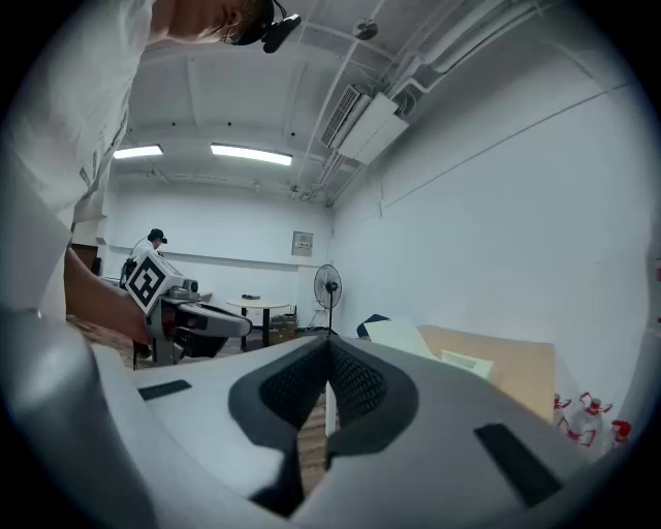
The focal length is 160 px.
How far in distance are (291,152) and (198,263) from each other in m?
2.792

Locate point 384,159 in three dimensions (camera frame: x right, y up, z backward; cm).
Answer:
(80.1, 153.2, -204.2)

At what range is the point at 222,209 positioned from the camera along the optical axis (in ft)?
9.337

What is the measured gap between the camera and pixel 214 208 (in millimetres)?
2779

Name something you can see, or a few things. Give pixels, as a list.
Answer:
- box (464,363)

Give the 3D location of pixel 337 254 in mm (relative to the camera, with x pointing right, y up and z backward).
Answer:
(120, 140, -3276)

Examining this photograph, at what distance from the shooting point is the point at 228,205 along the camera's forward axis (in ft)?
9.510

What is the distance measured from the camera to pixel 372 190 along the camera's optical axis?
228.3 cm

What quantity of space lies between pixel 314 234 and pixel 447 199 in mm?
2764

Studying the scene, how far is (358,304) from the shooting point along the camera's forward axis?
232.7 centimetres

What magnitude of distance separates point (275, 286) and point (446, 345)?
3000 mm

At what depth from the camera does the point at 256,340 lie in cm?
231.1

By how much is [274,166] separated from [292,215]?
3.620ft

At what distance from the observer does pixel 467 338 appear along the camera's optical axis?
2.564ft

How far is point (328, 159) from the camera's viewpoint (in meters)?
2.303

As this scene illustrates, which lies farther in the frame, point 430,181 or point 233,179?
point 233,179

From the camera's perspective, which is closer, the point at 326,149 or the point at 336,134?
the point at 336,134

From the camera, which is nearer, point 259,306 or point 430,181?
point 430,181
